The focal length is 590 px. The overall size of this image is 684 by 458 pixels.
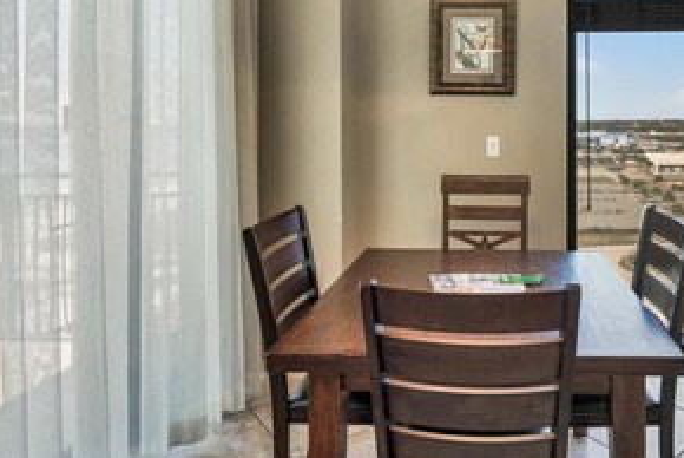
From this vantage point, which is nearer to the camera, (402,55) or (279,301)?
(279,301)

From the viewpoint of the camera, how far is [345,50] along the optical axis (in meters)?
3.08

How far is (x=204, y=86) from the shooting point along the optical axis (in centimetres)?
265

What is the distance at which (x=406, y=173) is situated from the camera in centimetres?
336

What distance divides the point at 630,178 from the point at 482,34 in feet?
3.94

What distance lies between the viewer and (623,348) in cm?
145

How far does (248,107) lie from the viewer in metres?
2.96

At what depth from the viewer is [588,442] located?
8.04ft

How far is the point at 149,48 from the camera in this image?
7.73 ft

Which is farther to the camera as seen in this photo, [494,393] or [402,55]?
[402,55]

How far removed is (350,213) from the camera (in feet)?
10.8

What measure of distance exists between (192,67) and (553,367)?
6.42 feet

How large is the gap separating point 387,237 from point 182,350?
1.22 m

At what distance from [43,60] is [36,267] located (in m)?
0.57

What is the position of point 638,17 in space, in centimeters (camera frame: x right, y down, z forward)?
(165, -117, 289)

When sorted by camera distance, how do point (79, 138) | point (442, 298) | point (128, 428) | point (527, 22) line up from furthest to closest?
point (527, 22) → point (128, 428) → point (79, 138) → point (442, 298)

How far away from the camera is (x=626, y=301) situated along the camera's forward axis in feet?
5.88

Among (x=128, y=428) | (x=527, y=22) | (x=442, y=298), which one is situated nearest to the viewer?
(x=442, y=298)

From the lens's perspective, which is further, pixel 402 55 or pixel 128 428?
pixel 402 55

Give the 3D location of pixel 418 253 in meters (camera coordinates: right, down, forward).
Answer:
(0.35, 0.09, 2.54)

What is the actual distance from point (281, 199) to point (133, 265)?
955 mm

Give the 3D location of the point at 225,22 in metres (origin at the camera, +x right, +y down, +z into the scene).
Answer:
(-0.50, -0.94, 2.73)

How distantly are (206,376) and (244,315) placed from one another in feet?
1.35
